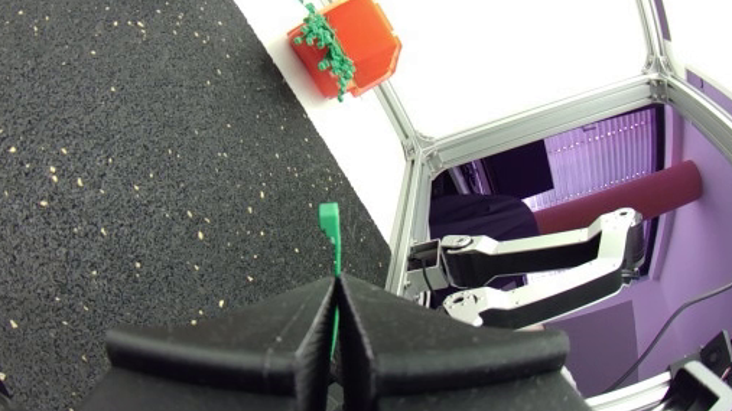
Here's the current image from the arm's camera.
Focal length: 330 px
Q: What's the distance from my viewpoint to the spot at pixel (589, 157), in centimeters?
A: It's roughly 242.6 cm from the lens.
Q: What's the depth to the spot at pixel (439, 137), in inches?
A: Approximately 33.3 in.
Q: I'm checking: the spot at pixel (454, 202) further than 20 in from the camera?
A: Yes
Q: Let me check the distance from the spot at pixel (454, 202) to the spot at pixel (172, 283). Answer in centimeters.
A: approx 108.4 cm
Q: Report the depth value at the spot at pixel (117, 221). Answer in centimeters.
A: About 17.9 cm.
